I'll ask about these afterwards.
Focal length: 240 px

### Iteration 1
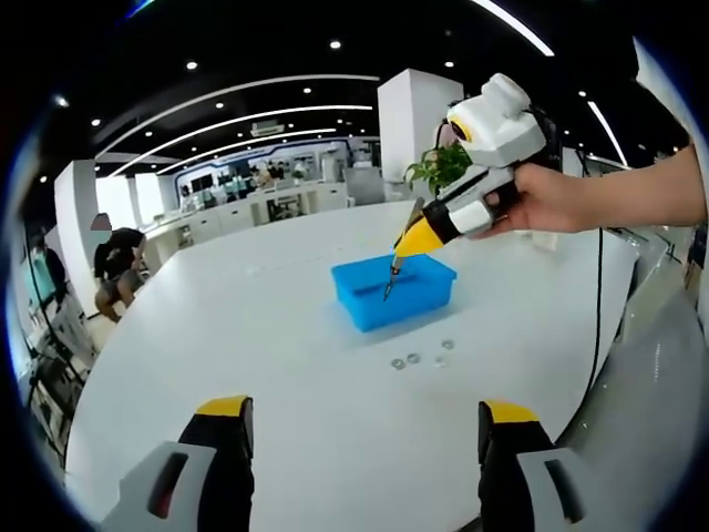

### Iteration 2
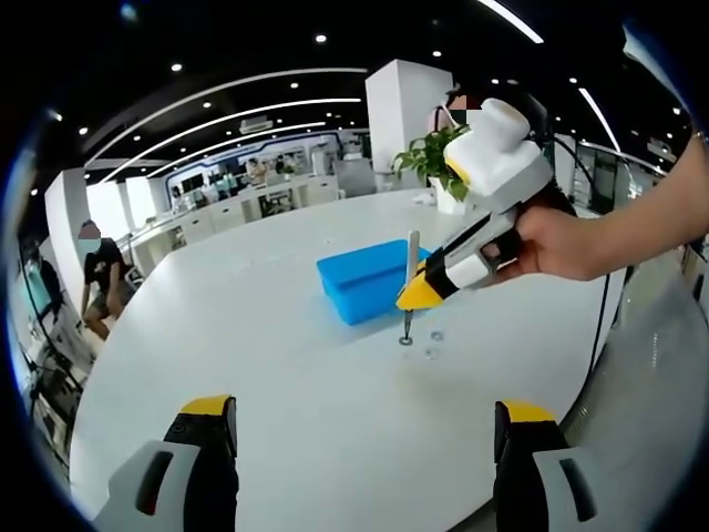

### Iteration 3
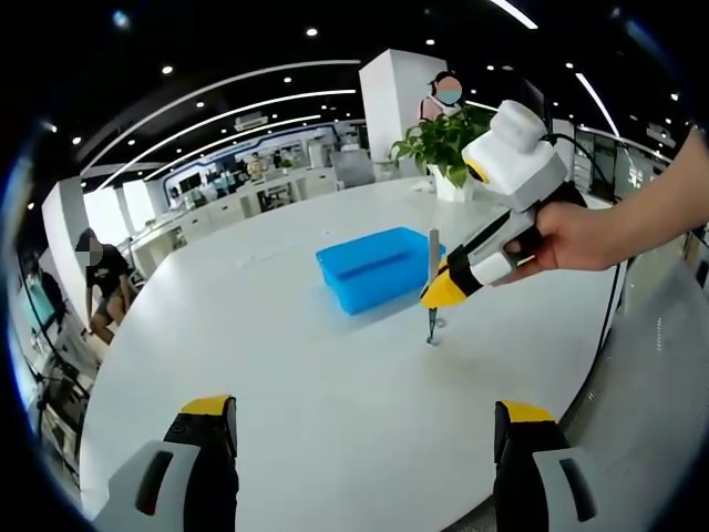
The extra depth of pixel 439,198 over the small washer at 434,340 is 50.2 cm.
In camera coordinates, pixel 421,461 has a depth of 14.9 cm.
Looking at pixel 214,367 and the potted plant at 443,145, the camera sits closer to pixel 214,367.
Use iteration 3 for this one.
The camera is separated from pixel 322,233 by 59.8 cm.
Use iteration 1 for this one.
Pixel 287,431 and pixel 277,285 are 32.8 cm apart.
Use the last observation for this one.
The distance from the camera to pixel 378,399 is 20.7 cm.
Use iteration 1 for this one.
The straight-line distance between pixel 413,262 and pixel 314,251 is 30.4 cm.
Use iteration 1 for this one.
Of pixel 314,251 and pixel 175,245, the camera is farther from pixel 175,245.
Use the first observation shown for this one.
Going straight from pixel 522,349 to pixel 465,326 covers 9.2 cm.
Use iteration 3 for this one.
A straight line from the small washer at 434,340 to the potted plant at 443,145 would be 60.4 cm long.
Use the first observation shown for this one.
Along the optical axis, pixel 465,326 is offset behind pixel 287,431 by 12.1 cm.
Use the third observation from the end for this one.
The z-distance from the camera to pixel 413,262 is 43.4 cm.
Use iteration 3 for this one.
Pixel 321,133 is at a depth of 432.2 cm.
